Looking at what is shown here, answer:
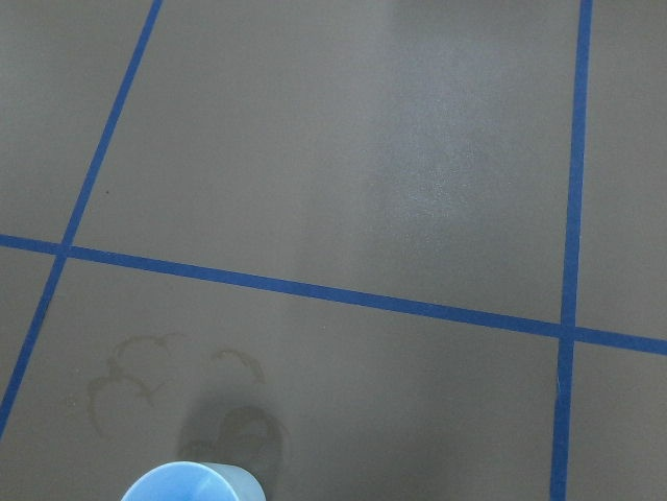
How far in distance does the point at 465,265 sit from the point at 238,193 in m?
0.19

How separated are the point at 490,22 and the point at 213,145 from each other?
26.4 centimetres

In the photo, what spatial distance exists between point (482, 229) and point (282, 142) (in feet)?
0.58

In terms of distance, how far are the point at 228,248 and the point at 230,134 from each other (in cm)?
10.4

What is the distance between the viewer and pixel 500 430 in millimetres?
323

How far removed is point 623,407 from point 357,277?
0.653 feet

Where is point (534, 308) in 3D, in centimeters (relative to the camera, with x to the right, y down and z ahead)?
(14.3, 4.3, 34.4)

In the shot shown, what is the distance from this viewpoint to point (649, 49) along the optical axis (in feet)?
1.29

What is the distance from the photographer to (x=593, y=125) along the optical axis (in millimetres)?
380

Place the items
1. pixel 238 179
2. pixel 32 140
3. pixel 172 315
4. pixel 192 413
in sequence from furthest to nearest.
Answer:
pixel 32 140 > pixel 238 179 > pixel 172 315 > pixel 192 413

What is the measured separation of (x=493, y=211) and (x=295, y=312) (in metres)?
0.17

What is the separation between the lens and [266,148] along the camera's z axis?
407 mm

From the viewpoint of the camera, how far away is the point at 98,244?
15.71 inches

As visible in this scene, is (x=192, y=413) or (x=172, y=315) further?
(x=172, y=315)

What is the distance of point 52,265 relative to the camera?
39.8 centimetres

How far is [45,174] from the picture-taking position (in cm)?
42.5

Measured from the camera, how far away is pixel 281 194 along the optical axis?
39.3cm

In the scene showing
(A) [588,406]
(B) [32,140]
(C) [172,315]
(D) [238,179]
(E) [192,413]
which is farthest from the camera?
(B) [32,140]

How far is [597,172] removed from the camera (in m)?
0.37

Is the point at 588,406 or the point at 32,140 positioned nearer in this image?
the point at 588,406

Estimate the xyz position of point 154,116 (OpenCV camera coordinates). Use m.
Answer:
(-0.160, -0.118, 0.430)

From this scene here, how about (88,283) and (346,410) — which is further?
(88,283)

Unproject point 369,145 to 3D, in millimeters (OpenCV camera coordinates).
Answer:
(29, -85, 397)
